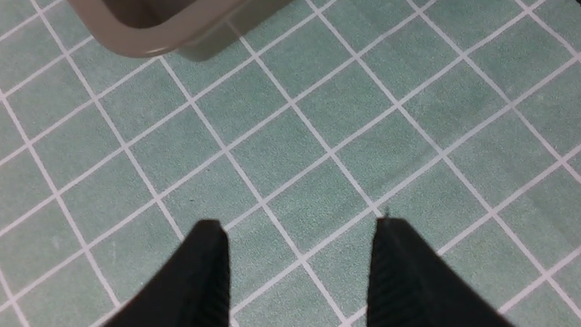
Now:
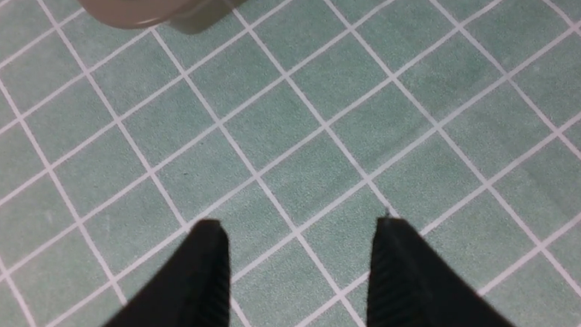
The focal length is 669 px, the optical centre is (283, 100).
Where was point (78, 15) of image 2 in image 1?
[87, 42]
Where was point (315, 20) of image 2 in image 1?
[321, 48]
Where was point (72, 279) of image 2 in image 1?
[78, 306]
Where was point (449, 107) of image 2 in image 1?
[454, 135]
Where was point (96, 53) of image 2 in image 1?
[105, 80]
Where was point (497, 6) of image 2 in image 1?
[501, 35]
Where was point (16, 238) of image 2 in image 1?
[23, 263]
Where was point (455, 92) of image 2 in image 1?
[459, 120]
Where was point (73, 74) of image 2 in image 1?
[82, 101]
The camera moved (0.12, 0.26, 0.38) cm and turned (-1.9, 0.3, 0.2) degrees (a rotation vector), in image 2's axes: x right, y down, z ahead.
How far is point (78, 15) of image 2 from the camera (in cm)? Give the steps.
In image 1: (87, 42)
Lens distortion: small
Corrected for the turn = (87, 42) rotated by (1.9, -0.3, -0.2) degrees = (82, 20)
Shift in y = 20 - 15 = 5 px, too small to triangulate
Depth: about 43.0 cm
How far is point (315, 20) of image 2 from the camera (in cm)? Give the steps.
In image 1: (321, 48)
Lens distortion: small
Corrected for the turn = (321, 48) rotated by (1.9, -0.3, -0.2) degrees = (317, 26)
Shift in y = 26 - 20 = 6 px, too small to triangulate
Depth: about 40.4 cm
